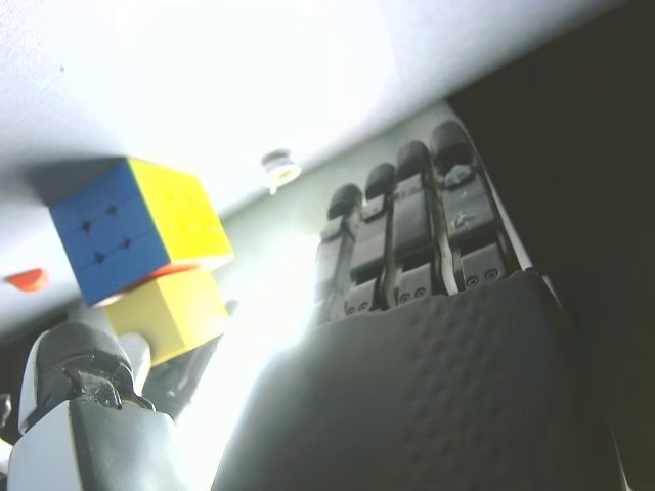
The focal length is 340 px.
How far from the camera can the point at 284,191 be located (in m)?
0.49

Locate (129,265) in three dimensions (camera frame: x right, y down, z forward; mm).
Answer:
(-166, 3, 253)

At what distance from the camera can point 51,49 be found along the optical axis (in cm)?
14.7

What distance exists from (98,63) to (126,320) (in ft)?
0.63

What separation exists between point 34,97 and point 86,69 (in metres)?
0.03

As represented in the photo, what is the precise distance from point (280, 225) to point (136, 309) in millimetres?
251

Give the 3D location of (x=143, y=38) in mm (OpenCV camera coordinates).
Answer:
(-103, -111, 164)

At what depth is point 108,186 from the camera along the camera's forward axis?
10.04 inches

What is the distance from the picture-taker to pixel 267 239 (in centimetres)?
50.0

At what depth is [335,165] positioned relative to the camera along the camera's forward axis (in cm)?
47.4

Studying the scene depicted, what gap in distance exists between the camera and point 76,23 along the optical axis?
141mm

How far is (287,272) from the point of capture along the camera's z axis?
0.50 meters

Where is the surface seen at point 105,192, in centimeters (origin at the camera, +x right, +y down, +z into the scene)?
(-18.7, -5.2, 25.6)

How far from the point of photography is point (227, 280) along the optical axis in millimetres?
514

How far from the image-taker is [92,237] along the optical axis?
0.26 metres

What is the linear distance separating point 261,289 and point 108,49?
372mm
